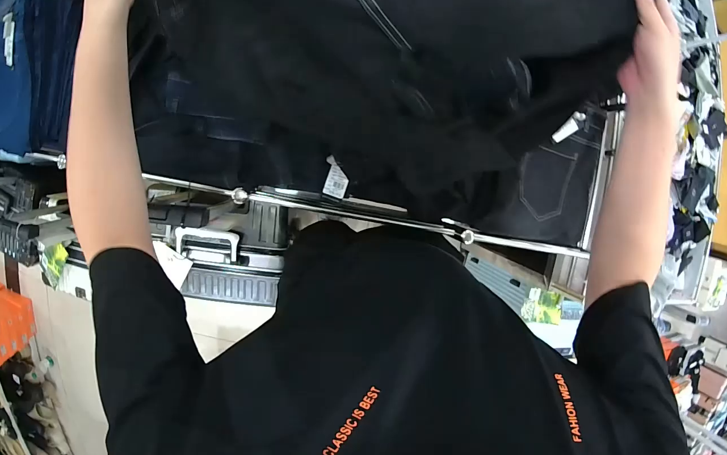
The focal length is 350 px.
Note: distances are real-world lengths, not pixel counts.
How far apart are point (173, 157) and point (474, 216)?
55.9 cm

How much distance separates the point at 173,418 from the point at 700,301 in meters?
2.286

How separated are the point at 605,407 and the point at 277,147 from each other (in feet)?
1.809

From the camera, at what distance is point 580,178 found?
66.1cm

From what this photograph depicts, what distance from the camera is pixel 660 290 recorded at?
766 mm

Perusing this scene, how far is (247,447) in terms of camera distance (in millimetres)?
171

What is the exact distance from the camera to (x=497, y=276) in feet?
3.661

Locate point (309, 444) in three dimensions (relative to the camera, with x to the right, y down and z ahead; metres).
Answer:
(-0.036, 0.131, 0.182)

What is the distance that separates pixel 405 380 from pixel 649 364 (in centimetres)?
23.0

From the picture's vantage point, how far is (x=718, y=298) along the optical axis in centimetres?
124.4

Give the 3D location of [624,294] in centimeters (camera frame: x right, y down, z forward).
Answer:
(26.6, 7.3, 28.3)

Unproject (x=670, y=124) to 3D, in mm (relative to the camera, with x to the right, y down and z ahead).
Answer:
(288, -98, 225)

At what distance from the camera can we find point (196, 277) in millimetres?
776

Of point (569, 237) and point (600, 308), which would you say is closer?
point (600, 308)

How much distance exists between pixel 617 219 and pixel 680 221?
2.625 feet

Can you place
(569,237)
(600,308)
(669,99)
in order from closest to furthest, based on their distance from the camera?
(669,99), (600,308), (569,237)

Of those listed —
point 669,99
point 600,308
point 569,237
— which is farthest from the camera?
point 569,237

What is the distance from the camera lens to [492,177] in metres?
0.633

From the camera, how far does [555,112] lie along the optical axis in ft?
1.187

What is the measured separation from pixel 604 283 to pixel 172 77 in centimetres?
69.3

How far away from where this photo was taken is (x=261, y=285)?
0.807 metres

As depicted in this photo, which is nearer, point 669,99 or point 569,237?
point 669,99
